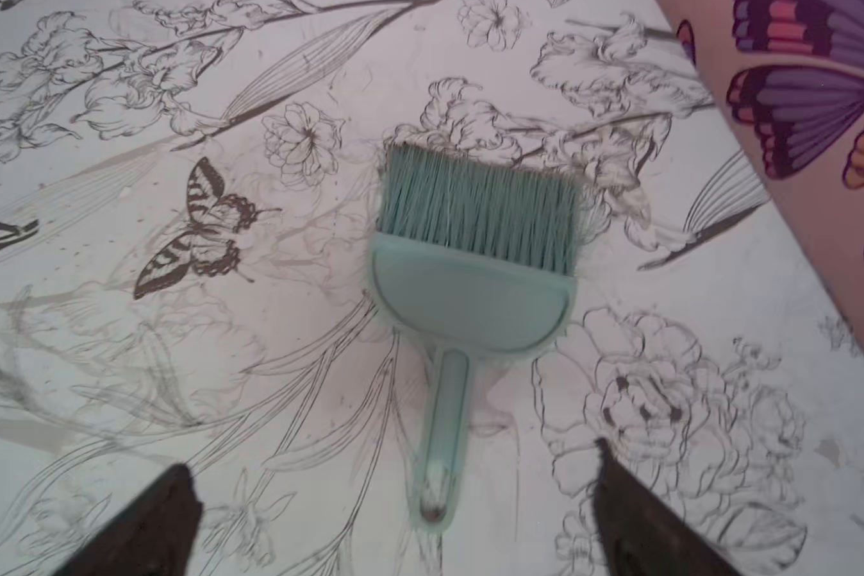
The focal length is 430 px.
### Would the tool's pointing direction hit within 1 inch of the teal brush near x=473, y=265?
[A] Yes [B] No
B

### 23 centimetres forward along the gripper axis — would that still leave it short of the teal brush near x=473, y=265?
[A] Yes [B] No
B

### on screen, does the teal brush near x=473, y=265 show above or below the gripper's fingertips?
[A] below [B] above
B

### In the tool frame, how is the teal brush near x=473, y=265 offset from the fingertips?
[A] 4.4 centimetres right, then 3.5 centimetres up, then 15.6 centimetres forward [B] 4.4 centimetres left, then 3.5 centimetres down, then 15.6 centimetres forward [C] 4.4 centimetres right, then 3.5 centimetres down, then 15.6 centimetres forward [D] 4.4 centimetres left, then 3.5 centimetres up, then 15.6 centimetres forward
C

